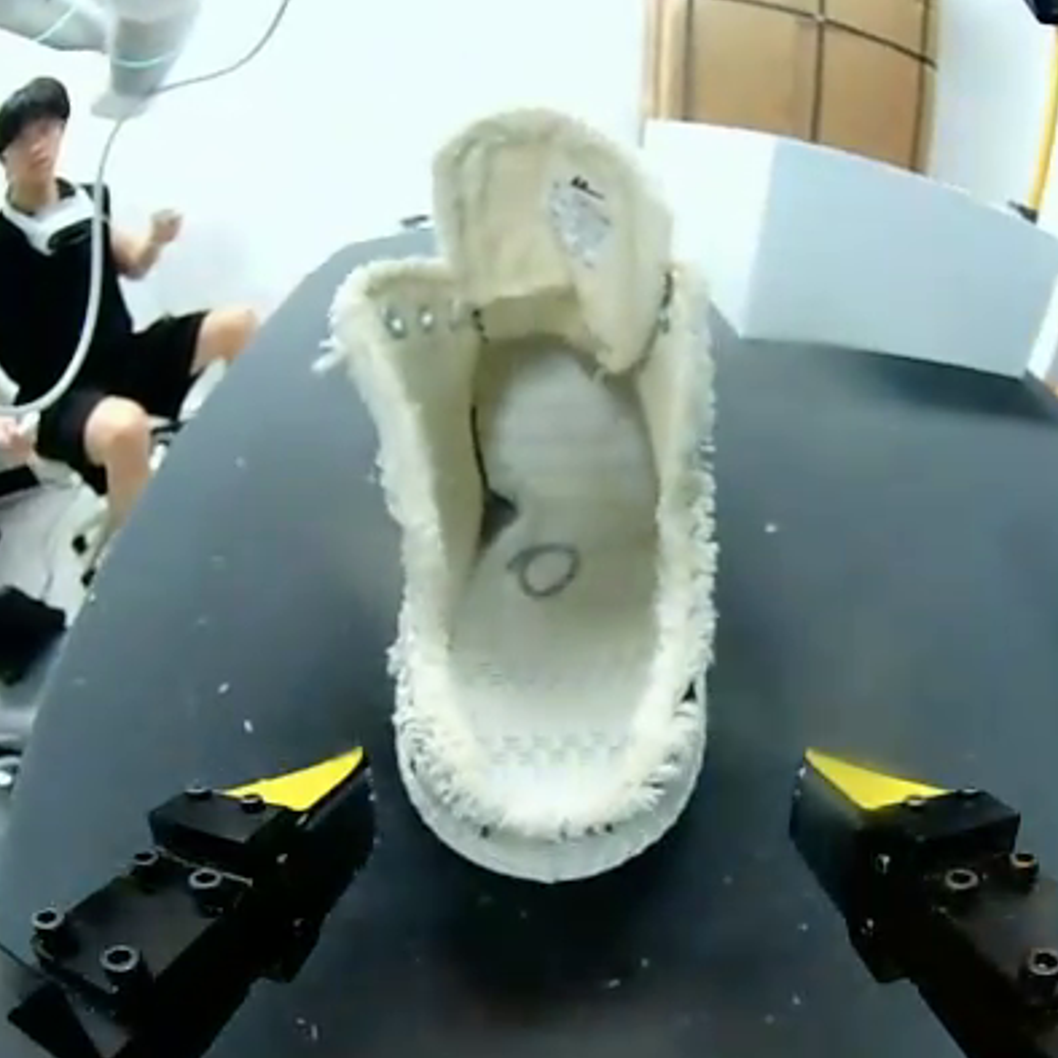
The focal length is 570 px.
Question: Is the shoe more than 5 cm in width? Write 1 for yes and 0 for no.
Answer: 1

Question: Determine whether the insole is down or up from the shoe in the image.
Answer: down

